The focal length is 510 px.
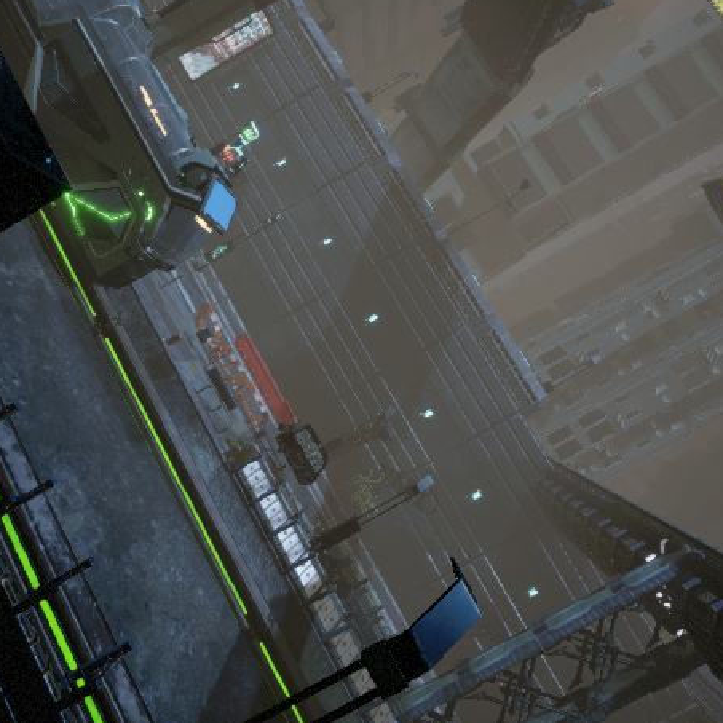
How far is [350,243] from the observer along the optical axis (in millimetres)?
31512

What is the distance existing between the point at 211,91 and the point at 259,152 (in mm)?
5294

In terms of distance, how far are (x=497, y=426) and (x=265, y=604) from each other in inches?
769

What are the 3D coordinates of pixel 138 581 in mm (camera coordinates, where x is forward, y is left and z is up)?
(11647, 5054, -4897)

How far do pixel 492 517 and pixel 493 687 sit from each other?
9.28 metres

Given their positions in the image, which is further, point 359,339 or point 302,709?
point 359,339

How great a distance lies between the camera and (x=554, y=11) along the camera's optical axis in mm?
22494

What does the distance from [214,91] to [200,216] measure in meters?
22.5

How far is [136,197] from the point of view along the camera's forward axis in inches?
557

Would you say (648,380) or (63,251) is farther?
(648,380)

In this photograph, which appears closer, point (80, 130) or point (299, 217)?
point (80, 130)

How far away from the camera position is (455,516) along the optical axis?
1245 inches

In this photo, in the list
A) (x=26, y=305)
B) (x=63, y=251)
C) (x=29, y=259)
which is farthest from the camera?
(x=63, y=251)

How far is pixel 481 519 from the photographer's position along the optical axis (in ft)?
104

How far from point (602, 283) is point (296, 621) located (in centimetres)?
5676

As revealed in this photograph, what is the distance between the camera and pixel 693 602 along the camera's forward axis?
55.1ft

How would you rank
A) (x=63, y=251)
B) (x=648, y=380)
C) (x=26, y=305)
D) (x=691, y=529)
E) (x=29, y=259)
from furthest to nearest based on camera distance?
(x=691, y=529) > (x=648, y=380) > (x=63, y=251) > (x=29, y=259) > (x=26, y=305)

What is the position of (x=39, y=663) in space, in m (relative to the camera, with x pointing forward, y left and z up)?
(6.15, 3.84, -3.55)

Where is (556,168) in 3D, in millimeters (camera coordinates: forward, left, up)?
(47924, -18153, 18290)

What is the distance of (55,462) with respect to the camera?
35.6ft

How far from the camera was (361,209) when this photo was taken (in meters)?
31.7

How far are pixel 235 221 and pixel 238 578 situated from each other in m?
23.0

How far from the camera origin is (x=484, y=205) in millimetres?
50798
